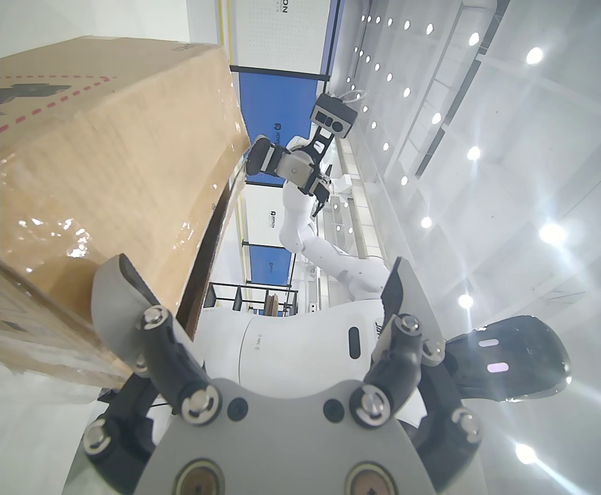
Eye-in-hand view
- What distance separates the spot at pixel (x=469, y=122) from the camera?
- 3.647 m
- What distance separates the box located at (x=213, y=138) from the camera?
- 0.236 m
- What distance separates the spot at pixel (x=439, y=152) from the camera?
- 4.313 m
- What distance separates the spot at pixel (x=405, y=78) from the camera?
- 4.899 m
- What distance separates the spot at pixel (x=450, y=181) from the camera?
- 4.117 m
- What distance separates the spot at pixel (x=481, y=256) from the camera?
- 3.605 m
